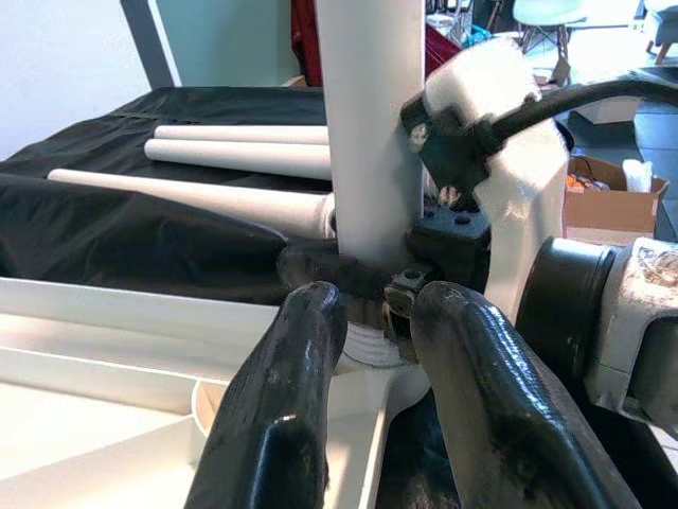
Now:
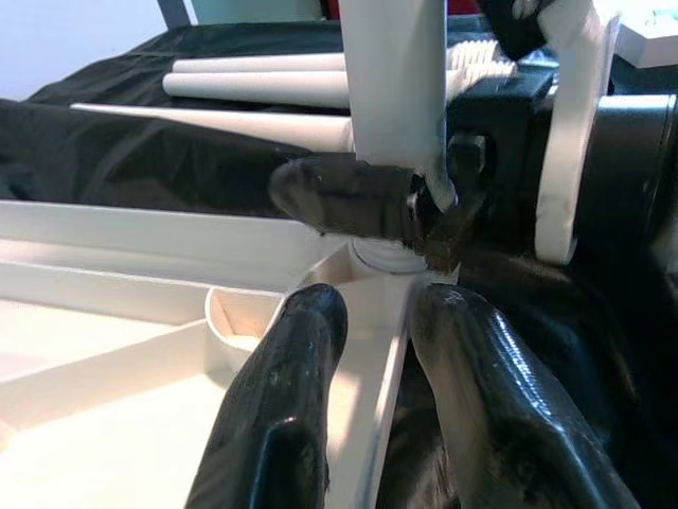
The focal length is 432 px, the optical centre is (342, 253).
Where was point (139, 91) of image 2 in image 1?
[121, 154]
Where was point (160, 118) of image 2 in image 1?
[141, 191]
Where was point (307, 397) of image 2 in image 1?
on the gripper
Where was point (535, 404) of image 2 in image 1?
on the gripper
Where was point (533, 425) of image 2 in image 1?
on the gripper
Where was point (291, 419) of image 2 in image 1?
on the gripper
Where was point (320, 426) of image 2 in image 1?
on the gripper
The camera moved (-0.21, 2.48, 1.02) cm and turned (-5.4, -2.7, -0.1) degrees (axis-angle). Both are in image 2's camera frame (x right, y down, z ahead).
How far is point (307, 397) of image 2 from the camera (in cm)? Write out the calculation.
In image 1: it moves with the camera, so can't triangulate
Estimated depth: about 6.3 cm
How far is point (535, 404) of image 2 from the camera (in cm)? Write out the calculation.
In image 1: it moves with the camera, so can't triangulate
Estimated depth: about 6.0 cm
